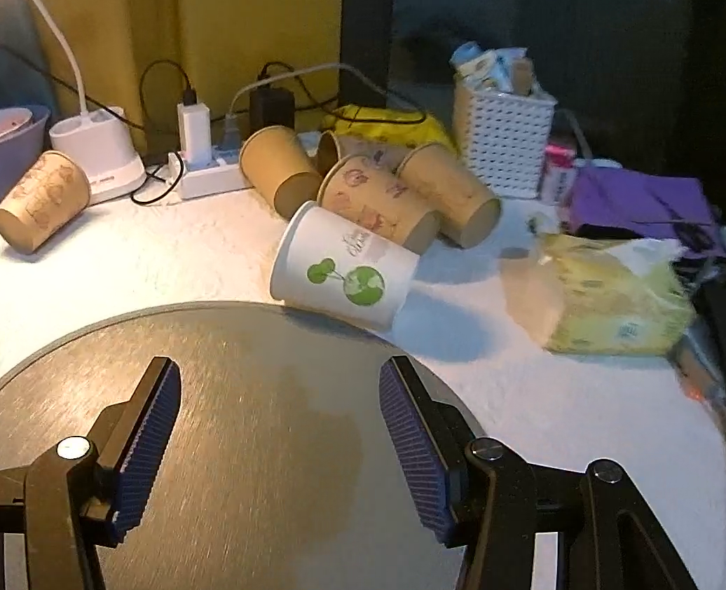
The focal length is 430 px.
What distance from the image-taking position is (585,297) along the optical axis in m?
0.257

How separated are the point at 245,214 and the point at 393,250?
0.595 ft

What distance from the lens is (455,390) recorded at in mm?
254

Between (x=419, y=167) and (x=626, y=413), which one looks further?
(x=419, y=167)

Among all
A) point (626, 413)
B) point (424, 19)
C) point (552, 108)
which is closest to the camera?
point (626, 413)

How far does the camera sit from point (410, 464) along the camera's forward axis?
0.315ft

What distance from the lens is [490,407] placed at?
24.7 cm

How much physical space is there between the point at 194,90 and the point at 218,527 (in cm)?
39.8

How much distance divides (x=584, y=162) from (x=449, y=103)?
19.8cm

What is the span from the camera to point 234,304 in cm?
28.9

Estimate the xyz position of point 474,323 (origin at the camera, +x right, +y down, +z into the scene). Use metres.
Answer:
(0.080, 0.021, 0.302)

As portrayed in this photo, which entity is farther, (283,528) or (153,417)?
(283,528)

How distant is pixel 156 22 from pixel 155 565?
47.7 centimetres

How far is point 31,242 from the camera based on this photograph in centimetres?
28.5

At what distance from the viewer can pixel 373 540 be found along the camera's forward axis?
0.585 ft

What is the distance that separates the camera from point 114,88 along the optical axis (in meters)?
0.369

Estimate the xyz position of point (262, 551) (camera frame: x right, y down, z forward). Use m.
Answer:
(-0.039, 0.118, 0.168)

